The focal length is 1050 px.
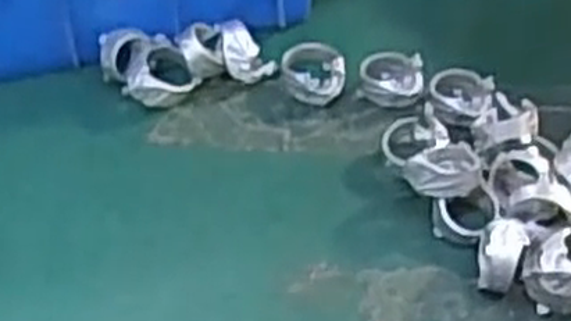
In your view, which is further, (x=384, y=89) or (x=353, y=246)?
(x=384, y=89)

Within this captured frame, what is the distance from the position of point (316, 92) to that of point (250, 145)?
37mm

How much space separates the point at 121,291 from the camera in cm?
38.3

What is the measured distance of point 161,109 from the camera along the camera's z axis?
1.473 feet

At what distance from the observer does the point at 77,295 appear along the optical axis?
1.255ft

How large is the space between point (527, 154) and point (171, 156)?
142 millimetres

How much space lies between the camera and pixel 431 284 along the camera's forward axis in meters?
0.38

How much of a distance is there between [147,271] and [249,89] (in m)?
0.10

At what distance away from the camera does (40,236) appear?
404mm

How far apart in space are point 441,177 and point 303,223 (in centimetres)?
5.6

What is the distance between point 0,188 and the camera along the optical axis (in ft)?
1.39

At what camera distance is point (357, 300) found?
0.38 metres

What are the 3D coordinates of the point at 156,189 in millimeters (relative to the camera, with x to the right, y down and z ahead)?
(-51, 12, 419)

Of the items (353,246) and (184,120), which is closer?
(353,246)

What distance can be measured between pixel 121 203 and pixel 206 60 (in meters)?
0.07

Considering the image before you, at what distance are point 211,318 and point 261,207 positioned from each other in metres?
0.06

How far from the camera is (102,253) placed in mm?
396

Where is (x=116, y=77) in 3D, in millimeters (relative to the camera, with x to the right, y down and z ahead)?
(-72, -35, 452)

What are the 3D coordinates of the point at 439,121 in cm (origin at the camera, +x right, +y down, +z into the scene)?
(6.3, -1.6, 43.2)

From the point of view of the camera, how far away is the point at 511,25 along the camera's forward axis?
1.604 ft
